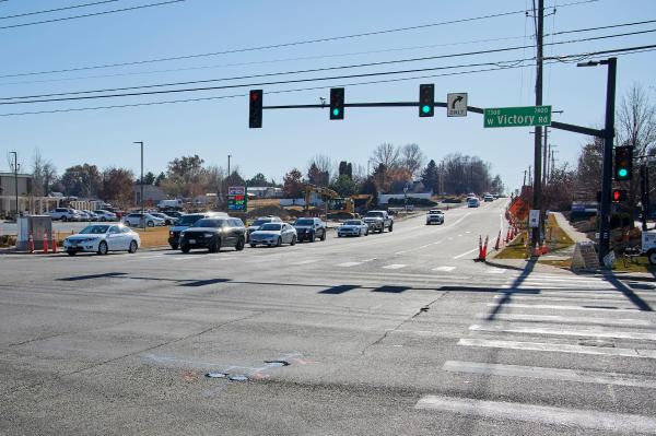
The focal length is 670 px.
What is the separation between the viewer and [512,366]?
8.28 metres

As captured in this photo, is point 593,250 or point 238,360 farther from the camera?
point 593,250

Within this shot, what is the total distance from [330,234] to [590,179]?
907 inches

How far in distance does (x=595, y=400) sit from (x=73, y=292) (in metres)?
12.2

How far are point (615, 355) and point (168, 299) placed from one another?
9064mm

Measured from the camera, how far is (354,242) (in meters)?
46.5

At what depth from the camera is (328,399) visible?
6.81 meters

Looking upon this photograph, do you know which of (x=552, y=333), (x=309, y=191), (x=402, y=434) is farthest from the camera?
(x=309, y=191)

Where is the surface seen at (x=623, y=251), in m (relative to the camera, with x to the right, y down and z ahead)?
(12.69, 1.45, 28.83)

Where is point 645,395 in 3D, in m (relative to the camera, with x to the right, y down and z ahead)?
(3.32, 1.85, 7.03)

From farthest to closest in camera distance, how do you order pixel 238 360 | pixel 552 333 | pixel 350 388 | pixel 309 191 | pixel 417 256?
pixel 309 191 > pixel 417 256 > pixel 552 333 > pixel 238 360 > pixel 350 388

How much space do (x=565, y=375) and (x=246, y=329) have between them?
507cm

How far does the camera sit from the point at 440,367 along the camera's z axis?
8195mm

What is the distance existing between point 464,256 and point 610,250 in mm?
8645

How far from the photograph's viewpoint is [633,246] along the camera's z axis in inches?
1204

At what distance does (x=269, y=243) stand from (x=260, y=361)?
101 ft

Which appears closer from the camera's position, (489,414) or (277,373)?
(489,414)

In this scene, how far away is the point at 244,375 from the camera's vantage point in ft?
25.5

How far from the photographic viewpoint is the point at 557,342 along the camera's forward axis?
9.91 metres

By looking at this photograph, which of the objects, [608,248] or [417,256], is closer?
[608,248]

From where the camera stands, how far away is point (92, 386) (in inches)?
285

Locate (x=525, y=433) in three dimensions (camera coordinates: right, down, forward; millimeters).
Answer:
(1696, 1851, 5773)

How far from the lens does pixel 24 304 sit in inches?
528
